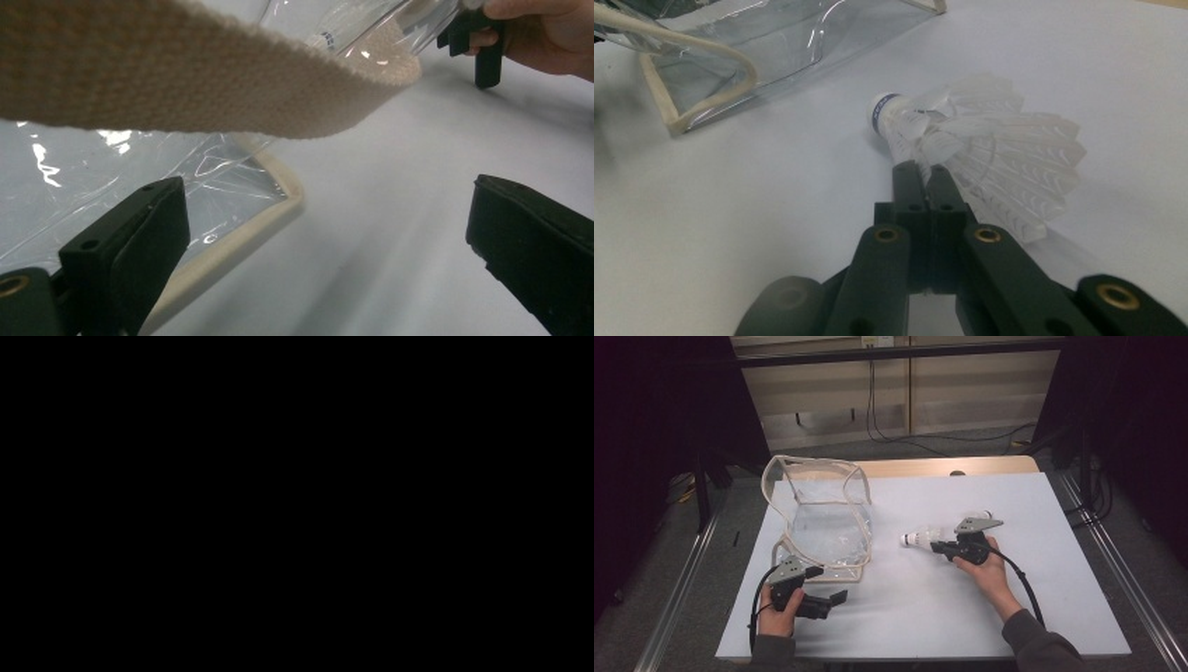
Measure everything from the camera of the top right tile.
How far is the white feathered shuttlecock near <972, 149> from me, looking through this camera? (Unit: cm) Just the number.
12.7
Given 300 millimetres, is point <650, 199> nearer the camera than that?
Yes.
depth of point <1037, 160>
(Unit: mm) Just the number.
121
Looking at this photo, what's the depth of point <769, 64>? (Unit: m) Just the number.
0.246
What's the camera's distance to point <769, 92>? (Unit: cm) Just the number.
23.0
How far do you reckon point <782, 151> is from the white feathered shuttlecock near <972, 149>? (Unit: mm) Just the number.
114
